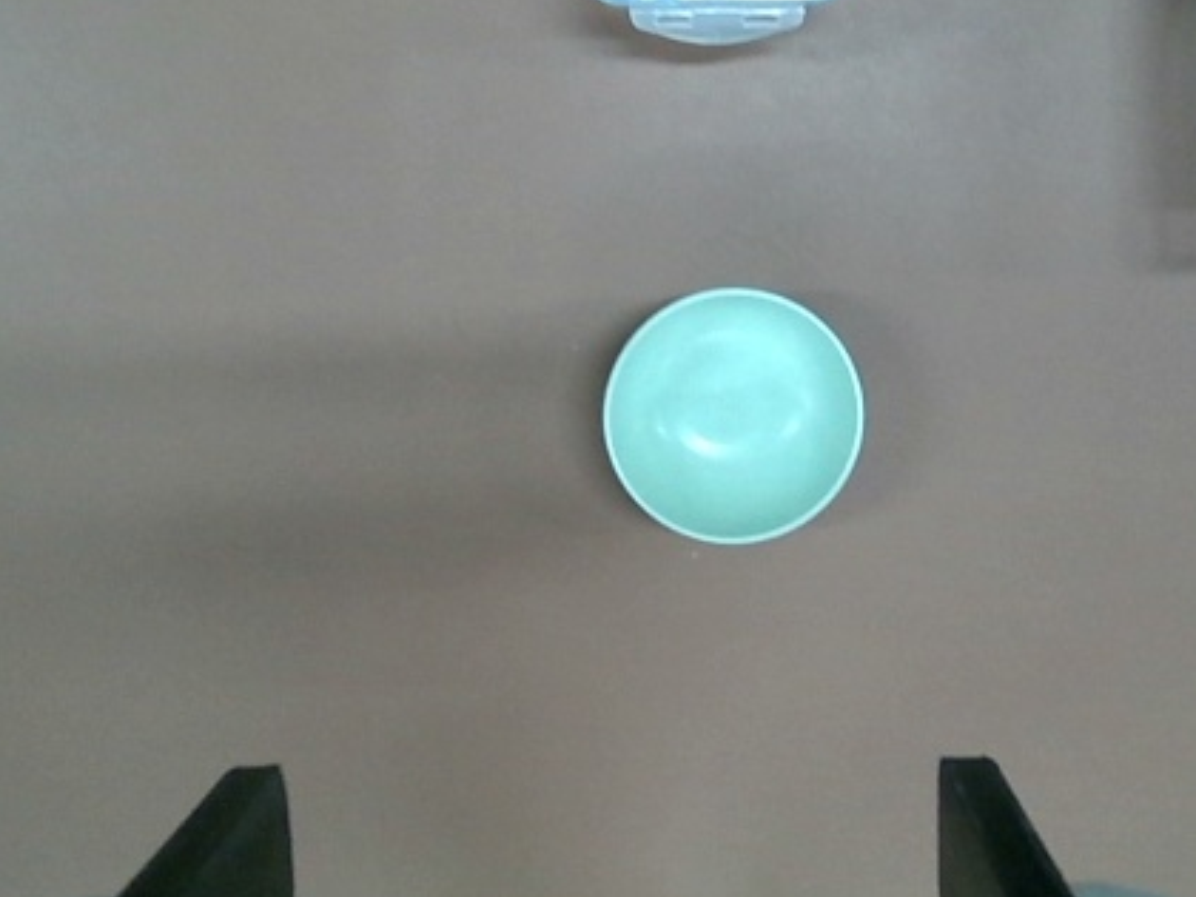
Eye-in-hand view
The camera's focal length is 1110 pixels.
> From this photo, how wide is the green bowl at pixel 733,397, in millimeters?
138 millimeters
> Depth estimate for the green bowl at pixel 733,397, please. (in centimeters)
61.4 centimeters
